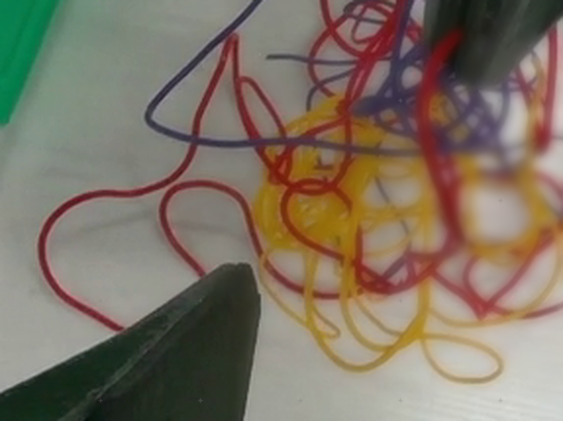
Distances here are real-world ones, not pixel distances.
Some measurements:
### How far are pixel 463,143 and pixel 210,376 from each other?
About 23.1 cm, straight-line.

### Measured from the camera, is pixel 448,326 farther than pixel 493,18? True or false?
True.

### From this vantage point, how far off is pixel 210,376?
Around 12.2 cm.

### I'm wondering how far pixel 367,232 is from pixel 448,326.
Around 5.0 cm.

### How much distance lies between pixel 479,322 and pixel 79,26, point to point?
Around 19.5 cm, point to point.

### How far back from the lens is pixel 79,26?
That's 34.3 cm.

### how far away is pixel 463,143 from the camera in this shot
Depth: 33.1 cm.

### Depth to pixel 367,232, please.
About 33.5 cm.

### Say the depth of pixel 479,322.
Maybe 33.7 cm.

